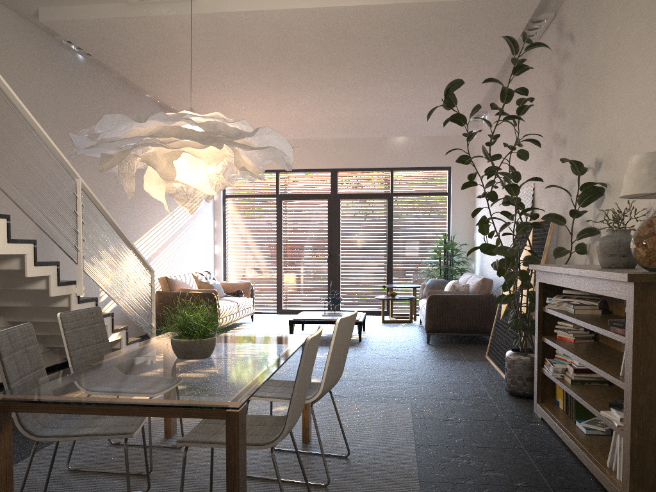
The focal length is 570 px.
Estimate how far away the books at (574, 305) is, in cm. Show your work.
Opposite edges: (546, 305), (599, 306)
Actual size ≈ 39.1 cm
Apparent size = √((599 − 546)² + (306 − 305)²) = 53 px
Depth = focal length × actual size ÷ apparent size = 570 × 39.1 ÷ 53 = 420.5 cm
